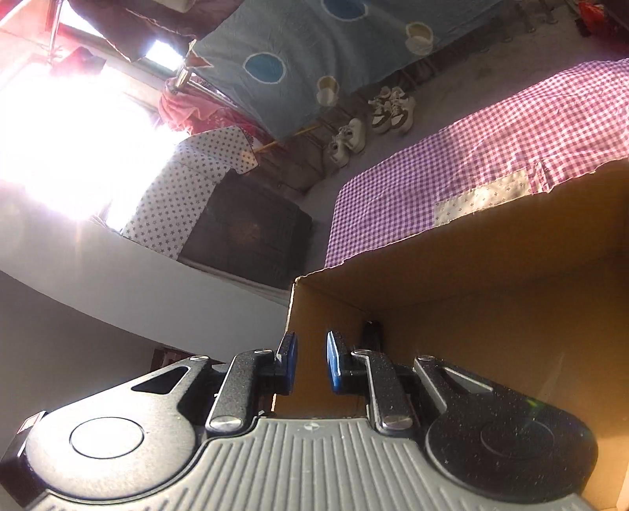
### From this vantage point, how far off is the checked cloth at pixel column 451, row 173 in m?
approx. 0.31 m

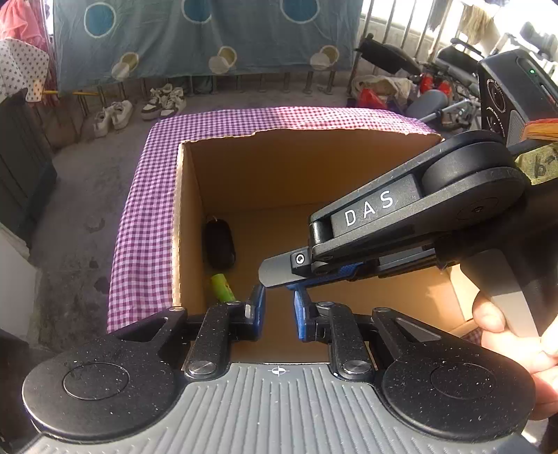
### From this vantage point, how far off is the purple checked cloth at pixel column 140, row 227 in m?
approx. 0.28 m

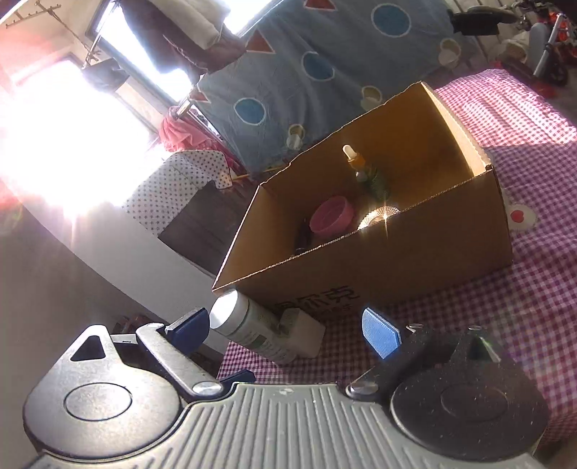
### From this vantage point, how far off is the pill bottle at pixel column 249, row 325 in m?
approx. 0.25 m

